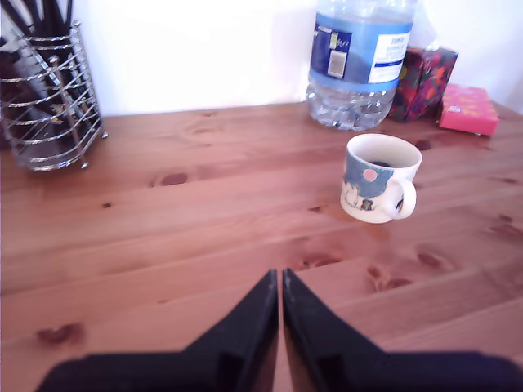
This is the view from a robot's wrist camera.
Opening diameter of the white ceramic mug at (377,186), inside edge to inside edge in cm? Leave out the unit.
8

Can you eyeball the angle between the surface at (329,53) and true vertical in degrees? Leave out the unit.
1

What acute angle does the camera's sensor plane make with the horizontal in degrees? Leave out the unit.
54

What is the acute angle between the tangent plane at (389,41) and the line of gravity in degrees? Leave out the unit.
0

